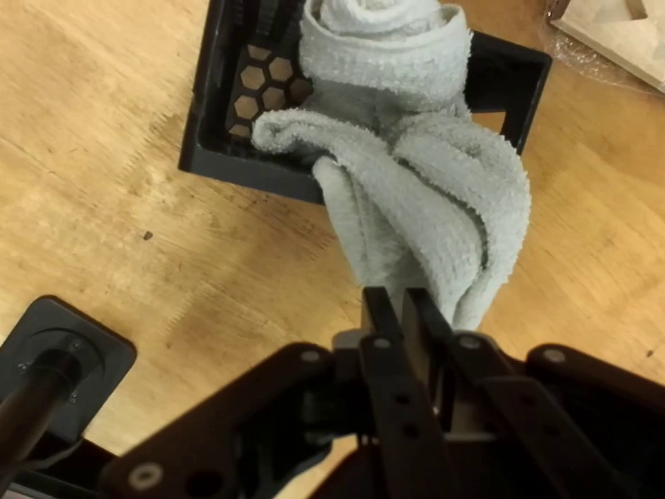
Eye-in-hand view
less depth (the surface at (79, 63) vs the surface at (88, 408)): surface at (79, 63)
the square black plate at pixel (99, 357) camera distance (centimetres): 32.8
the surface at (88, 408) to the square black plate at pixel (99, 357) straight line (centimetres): 4.0
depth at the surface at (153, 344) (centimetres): 34.4
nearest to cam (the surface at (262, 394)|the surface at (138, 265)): surface at (262, 394)
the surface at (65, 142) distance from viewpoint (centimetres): 30.3
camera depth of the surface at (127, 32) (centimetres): 29.4
